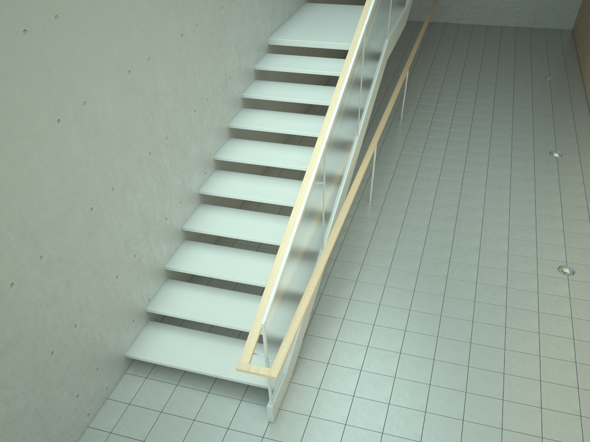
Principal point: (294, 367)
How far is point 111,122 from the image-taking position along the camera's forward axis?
12.4 ft

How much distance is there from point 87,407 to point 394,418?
2669 mm

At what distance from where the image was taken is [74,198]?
3.57m

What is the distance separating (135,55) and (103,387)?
275cm

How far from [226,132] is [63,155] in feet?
9.19

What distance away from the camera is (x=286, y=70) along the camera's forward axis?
6.03 meters

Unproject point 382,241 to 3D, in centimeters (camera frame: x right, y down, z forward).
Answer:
(108, -155, 602)

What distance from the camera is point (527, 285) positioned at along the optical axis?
5401 mm

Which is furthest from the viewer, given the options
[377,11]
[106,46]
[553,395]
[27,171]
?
[377,11]

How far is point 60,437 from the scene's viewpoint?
3971mm

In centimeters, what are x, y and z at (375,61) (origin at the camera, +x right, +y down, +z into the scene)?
(92, -347, 554)

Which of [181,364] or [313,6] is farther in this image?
[313,6]

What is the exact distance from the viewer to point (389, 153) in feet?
24.6

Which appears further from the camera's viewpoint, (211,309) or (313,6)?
(313,6)

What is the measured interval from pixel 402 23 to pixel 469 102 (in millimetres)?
2489

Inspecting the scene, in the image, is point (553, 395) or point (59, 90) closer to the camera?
point (59, 90)

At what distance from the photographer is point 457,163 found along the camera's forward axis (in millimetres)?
7255

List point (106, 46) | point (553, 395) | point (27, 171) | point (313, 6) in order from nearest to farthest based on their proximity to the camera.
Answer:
point (27, 171) < point (106, 46) < point (553, 395) < point (313, 6)

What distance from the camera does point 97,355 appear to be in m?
4.23

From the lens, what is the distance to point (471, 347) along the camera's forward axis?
4.81 m

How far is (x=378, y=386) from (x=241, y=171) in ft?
11.9

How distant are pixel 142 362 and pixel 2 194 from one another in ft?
6.88

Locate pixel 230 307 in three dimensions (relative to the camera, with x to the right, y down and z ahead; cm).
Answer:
(-63, -59, 479)
